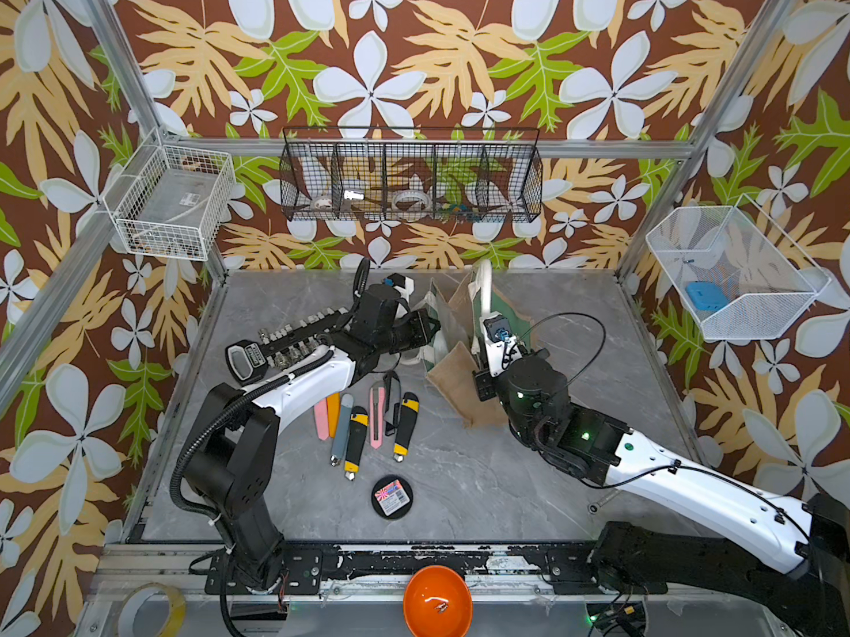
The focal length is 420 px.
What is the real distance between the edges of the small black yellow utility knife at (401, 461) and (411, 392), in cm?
14.9
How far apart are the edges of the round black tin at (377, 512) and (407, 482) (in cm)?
7.8
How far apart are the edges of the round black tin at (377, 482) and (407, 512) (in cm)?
7.8
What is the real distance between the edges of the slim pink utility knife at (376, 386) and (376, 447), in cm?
13.7
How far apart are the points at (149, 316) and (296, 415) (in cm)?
58.4
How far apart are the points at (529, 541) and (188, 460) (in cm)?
65.3
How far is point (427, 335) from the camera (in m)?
0.768
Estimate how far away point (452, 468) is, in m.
0.878
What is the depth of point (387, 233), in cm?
116.8
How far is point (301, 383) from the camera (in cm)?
55.1
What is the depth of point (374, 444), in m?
0.897
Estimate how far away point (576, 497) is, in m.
0.842
